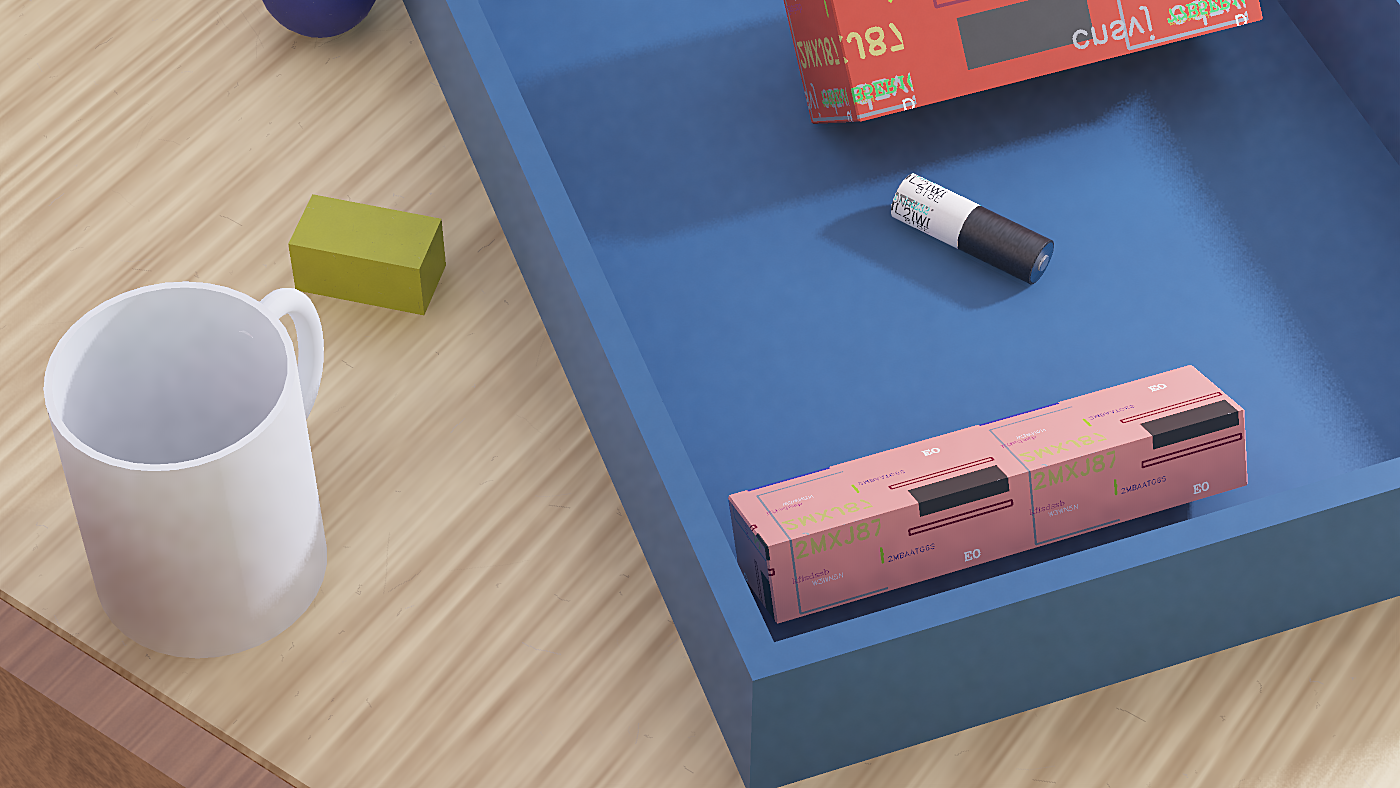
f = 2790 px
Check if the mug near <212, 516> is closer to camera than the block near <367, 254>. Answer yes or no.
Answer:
yes
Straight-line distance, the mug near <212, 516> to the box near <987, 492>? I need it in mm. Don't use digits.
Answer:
two hundred ninety-one millimetres
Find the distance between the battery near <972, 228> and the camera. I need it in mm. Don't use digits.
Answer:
one thousand one hundred ninety-one millimetres
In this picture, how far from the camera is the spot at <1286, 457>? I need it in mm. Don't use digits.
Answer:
one thousand one hundred thirty-three millimetres
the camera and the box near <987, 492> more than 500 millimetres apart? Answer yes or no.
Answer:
yes
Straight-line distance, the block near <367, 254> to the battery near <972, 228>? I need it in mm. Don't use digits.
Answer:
two hundred fifty-seven millimetres
